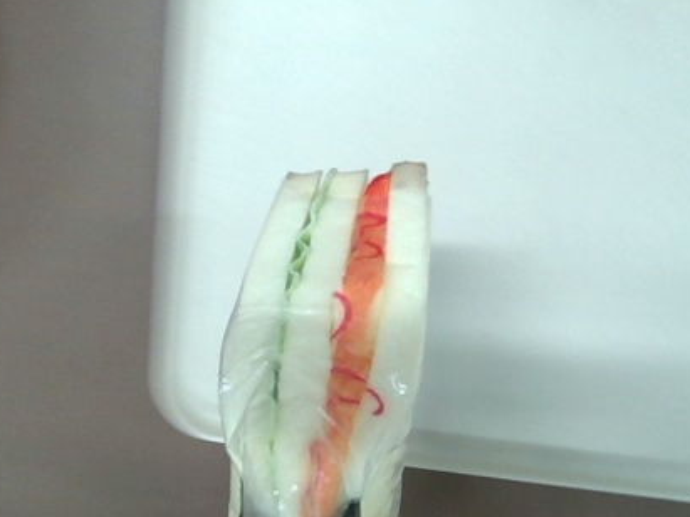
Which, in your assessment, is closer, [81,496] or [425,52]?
[425,52]

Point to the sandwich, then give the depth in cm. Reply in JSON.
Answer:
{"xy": [328, 388], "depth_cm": 14.6}

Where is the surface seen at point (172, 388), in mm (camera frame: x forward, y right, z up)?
(361, -96, -73)

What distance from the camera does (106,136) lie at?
0.35 m

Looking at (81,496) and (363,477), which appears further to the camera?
(81,496)

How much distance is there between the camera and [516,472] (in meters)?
0.35

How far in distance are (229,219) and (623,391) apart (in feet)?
0.75

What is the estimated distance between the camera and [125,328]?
360 millimetres

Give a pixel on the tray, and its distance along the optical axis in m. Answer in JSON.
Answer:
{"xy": [622, 151], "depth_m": 0.327}

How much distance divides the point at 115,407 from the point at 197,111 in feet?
0.56

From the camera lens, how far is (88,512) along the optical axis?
374mm

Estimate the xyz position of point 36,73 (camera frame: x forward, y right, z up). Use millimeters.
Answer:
(347, -160, 96)

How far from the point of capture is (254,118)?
341 millimetres

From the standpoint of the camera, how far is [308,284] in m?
0.17

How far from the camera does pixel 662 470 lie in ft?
1.12

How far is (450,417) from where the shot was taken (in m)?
0.35

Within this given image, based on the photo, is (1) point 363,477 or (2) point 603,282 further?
(2) point 603,282

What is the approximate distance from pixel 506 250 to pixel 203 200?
0.525 feet
